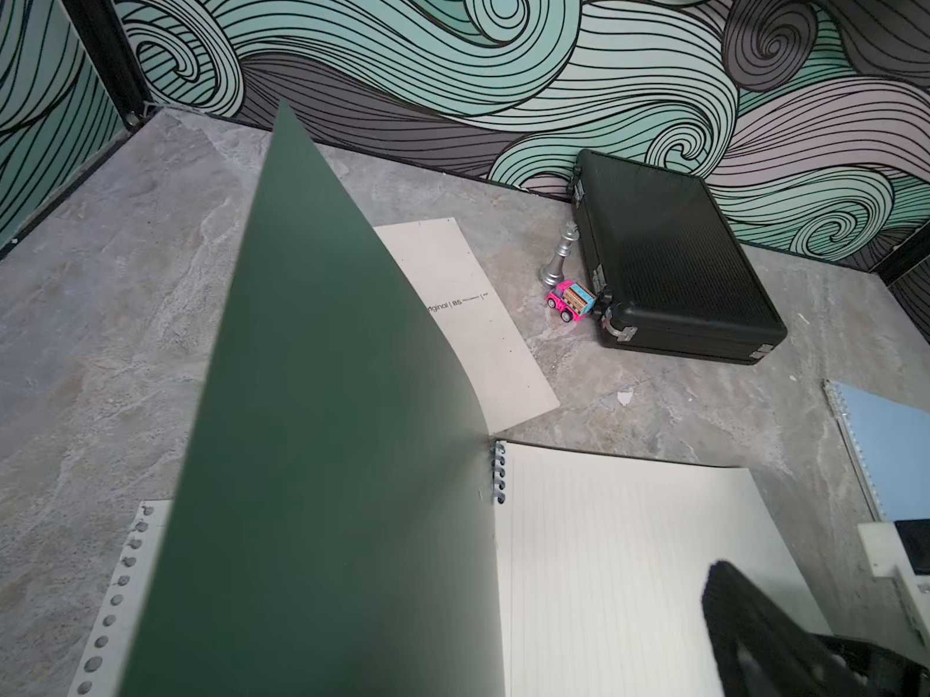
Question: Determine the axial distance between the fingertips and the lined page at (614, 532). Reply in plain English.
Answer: That'd be 16.6 centimetres.

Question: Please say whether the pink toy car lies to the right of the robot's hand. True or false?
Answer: True

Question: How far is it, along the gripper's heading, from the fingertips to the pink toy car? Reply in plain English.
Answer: Approximately 34.9 centimetres.

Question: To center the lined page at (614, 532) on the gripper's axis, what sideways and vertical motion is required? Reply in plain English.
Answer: It's 7.6 centimetres to the right and 18.2 centimetres down in the gripper's frame.

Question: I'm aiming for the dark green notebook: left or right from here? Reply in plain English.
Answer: Left, I think.

